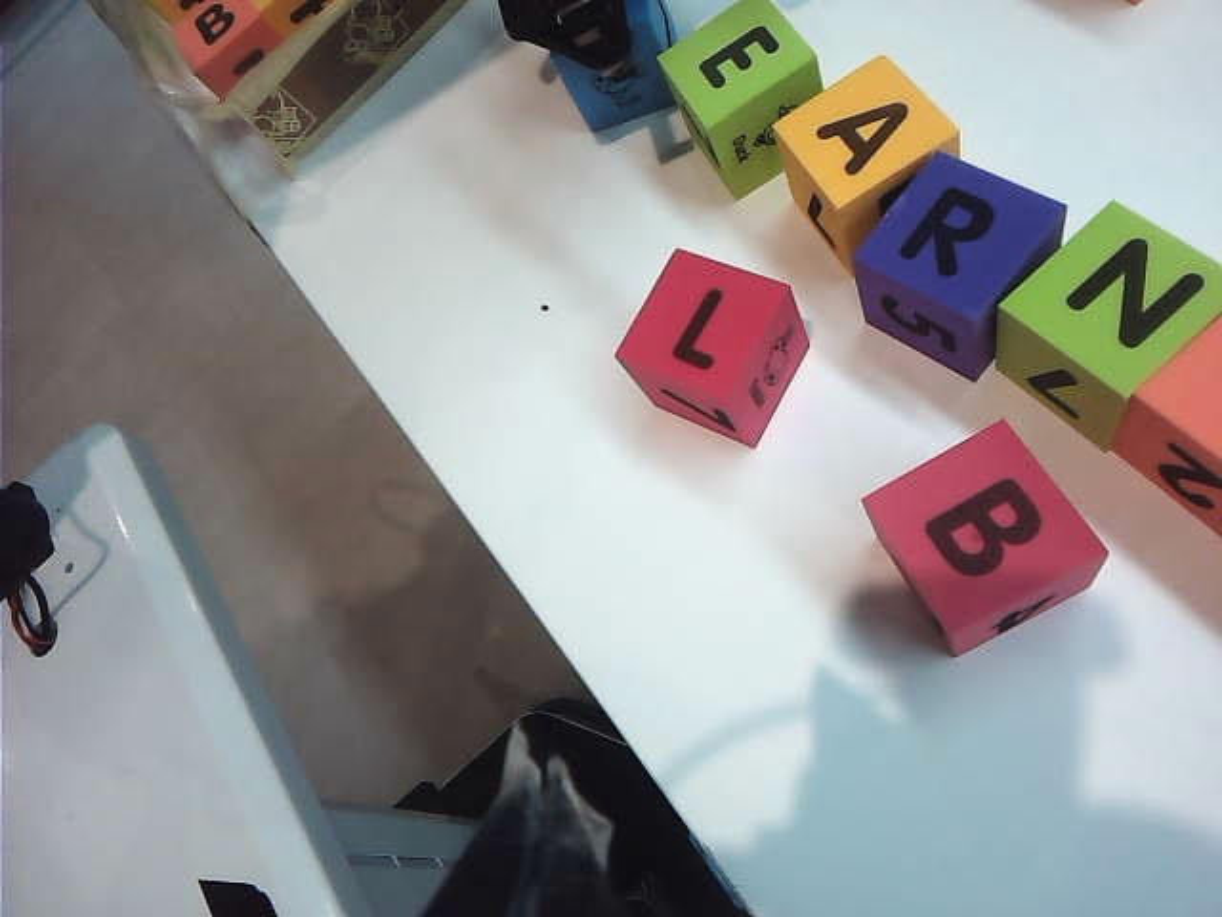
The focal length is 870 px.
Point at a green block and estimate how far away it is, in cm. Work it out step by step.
Location: (1127, 295)
Opposite edges: (1045, 263), (1163, 362)
Apparent span = sqrt((1163 - 1045)^2 + (362 - 263)^2) = 154 px
Actual span ≈ 4.8 cm
Depth = focal length * actual span / apparent span = 870 * 4.8 / 154 = 27.1 cm
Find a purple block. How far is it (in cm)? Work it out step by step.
Location: (965, 234)
Opposite edges: (904, 341), (999, 178)
Apparent span = sqrt((999 - 904)^2 + (341 - 178)^2) = 189 px
Actual span ≈ 6.6 cm
Depth = focal length * actual span / apparent span = 870 * 6.6 / 189 = 30.4 cm
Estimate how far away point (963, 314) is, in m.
0.291
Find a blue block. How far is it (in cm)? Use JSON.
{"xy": [608, 100], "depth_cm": 42.6}
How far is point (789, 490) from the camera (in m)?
0.343
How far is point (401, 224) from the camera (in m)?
0.469
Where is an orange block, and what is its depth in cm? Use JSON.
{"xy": [854, 144], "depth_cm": 32.6}
